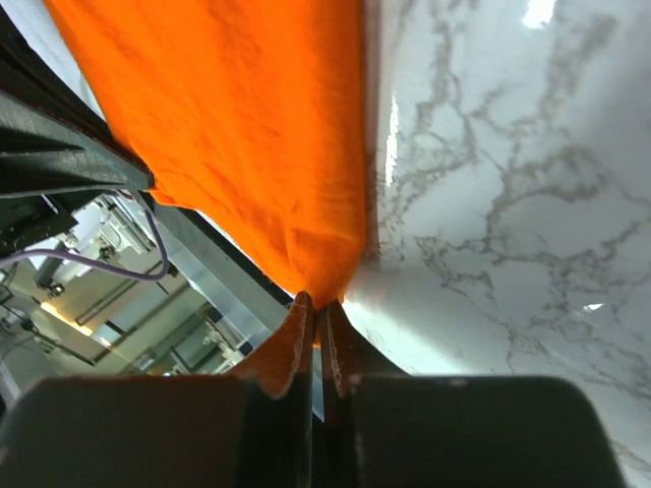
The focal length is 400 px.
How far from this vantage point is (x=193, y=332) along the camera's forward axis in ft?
17.855

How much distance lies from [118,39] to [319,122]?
93 mm

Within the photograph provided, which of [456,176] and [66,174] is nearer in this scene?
[456,176]

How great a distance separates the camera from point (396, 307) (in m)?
0.133

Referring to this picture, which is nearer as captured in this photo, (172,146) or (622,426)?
(622,426)

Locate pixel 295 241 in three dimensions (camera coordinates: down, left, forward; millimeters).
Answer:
(-1, 9, 125)

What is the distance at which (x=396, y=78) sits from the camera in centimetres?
6.6

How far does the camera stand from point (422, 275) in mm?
105

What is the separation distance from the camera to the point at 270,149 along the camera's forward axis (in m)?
0.107

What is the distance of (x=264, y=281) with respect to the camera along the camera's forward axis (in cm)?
28.8

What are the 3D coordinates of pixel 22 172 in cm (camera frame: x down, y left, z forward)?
(-3.8, 15.7, 20.5)

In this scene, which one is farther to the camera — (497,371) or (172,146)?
(172,146)

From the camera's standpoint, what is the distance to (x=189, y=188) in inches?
7.19

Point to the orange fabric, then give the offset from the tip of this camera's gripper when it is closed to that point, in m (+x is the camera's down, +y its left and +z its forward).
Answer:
(234, 132), offset (-0.053, 0.024, -0.035)

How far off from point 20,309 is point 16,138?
88.1 centimetres

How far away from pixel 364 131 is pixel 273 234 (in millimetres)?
68

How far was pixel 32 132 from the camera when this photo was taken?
18.9cm
